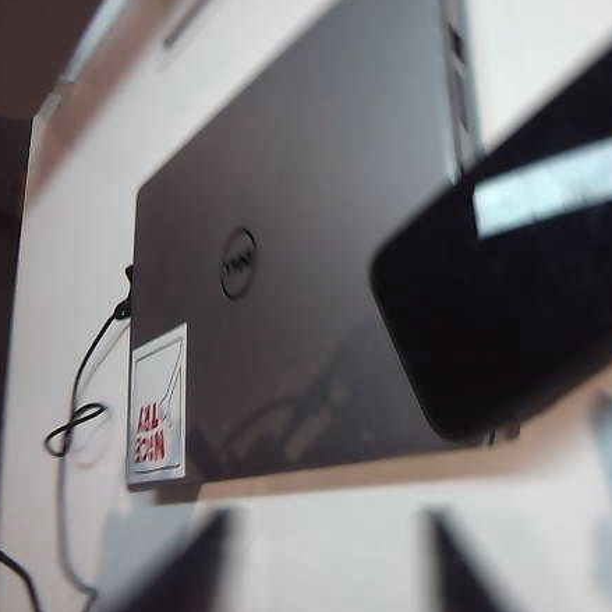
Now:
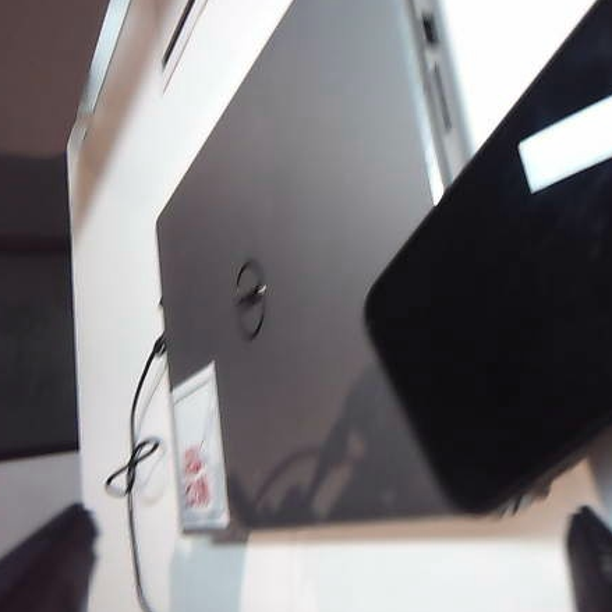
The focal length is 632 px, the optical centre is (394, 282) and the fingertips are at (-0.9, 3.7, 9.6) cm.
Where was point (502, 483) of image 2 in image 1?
[487, 410]
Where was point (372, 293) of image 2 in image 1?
[381, 250]
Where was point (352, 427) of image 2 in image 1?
[335, 377]
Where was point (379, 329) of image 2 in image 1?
[383, 284]
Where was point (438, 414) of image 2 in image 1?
[433, 356]
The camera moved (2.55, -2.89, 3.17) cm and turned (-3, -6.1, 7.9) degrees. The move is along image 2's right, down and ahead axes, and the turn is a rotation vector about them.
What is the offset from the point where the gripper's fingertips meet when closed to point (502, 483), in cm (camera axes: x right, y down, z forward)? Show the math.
Match in image 1: (487, 410)
Lens distortion: small
Without the rotation = (487, 410) rotated by (3, 6.1, -7.9) degrees = (571, 360)
Shift in y = 360 - 483 = -123 px
Pixels from centre = 360 - 282 = 78 px
Depth = (focal length × move down - pixels from centre × move ahead) / shift = (632 × (-2.89) - 78 × 3.17) / (-123) = (-1826.48 - 247.26) / (-123) = -2073.74 / (-123) = 16.9 cm
Right of the camera = (x - centre x) × depth / focal length = (502 - 394) × 16.9 / 632 = 2.9 cm
Down from the camera = (y - centre y) × depth / focal length = (483 - 282) × 16.9 / 632 = 5.4 cm
Offset = (right, down, depth) - fingertips = (2.9, 5.4, 16.9) - (-0.9, 3.7, 9.6) = (3.8, 1.7, 7.3) cm
Is that point where the fingertips would close? no
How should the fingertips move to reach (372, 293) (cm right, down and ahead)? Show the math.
Match in image 1: (381, 250)
Lens distortion: small
Without the rotation = (381, 250) rotated by (3, 6.1, -7.9) degrees = (442, 214)
Shift in y = 214 - 293 = -79 px
Pixels from centre = 214 - 282 = -68 px
Depth = (focal length × move down - pixels from centre × move ahead) / shift = (632 × (-2.89) - (-68) × 3.17) / (-79) = (-1826.48 - (-215.56)) / (-79) = -1610.92 / (-79) = 20.4 cm
Right of the camera = (x - centre x) × depth / focal length = (372 - 394) × 20.4 / 632 = -0.7 cm
Down from the camera = (y - centre y) × depth / focal length = (293 - 282) × 20.4 / 632 = 0.4 cm
Offset = (right, down, depth) - fingertips = (-0.7, 0.4, 20.4) - (-0.9, 3.7, 9.6) = (0.2, -3.3, 10.8) cm
Is that point where the fingertips would close? no
